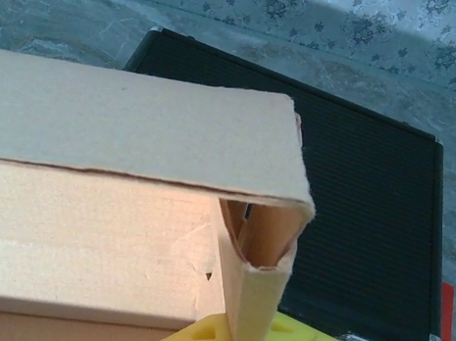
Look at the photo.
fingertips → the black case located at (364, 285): 8.0 in
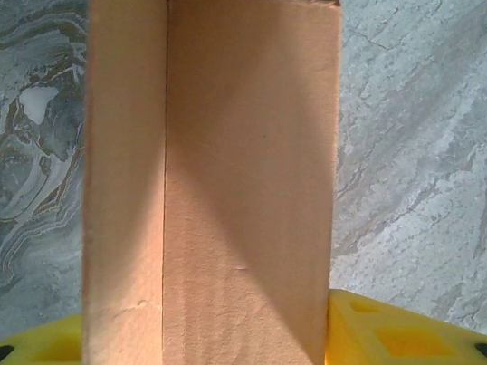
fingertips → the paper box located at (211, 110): 2.0 in
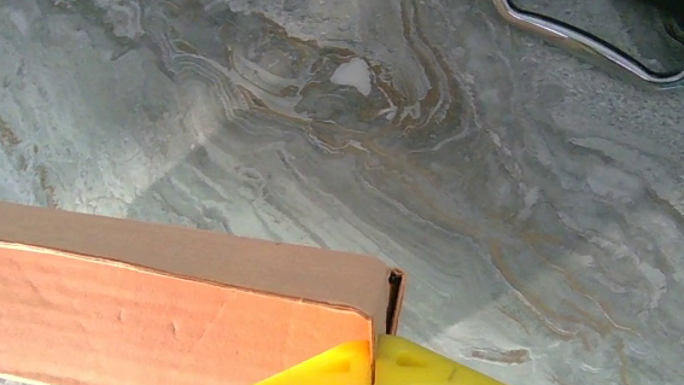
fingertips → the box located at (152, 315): 1.9 in
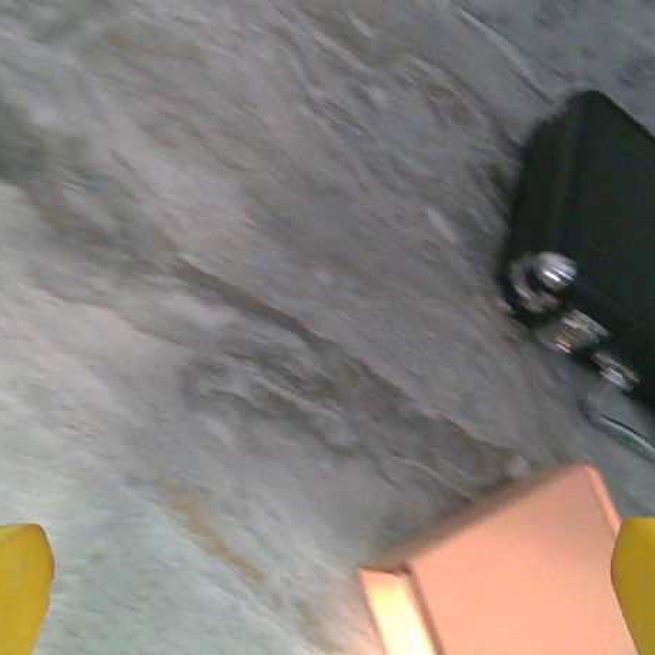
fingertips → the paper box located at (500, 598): 8.8 in
